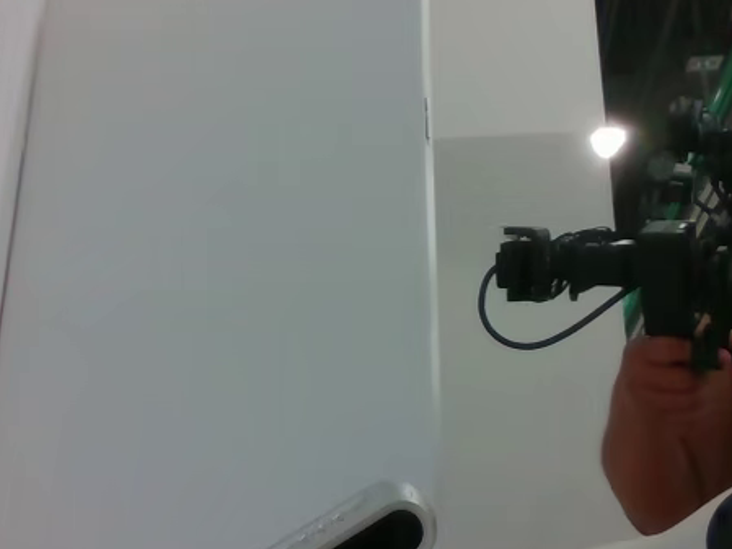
<question>How far into the scene is the white wall panel located at (222, 240), counting from the camera (cm)? Reply in plain English.</question>
<answer>About 87 centimeters.</answer>
<question>40 centimeters — is point (30, 499) closer than that to the camera? Answer yes or no.</question>
<answer>No</answer>
<question>Could you estimate how much farther point (499, 414) is from the camera than point (362, 65) (cm)? Reply in plain English.</question>
<answer>Close to 80 centimeters.</answer>
